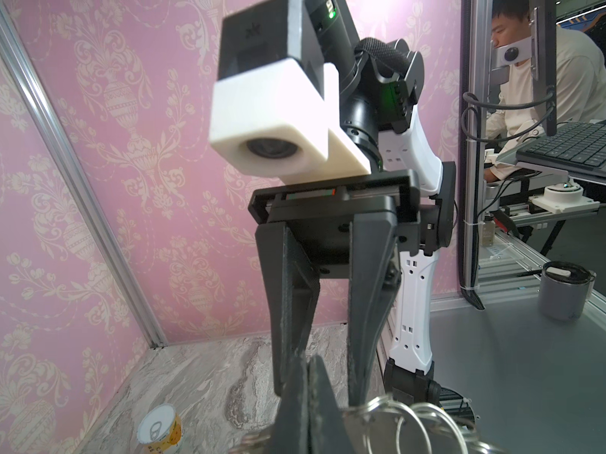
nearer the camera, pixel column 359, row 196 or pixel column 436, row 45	Pixel column 359, row 196.
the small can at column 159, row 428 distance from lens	54.2 centimeters.
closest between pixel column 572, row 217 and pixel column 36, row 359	Pixel column 36, row 359.
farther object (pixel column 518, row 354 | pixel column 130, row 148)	Pixel column 130, row 148.
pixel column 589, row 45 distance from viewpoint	88.2 centimeters.
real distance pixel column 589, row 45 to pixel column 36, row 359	186.9 centimeters.
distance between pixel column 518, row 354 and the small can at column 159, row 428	78.9 centimeters.
